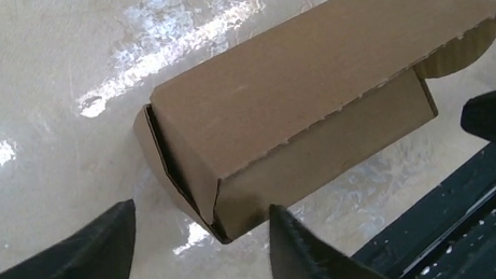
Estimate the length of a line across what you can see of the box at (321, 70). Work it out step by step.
Real size ≈ 6.3 cm
Edges: (290, 20), (372, 154)
Apparent size = √((372 − 290)² + (154 − 20)²) = 157 px
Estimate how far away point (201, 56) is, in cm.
26.0
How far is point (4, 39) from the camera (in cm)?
23.4
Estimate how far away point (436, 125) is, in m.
0.30
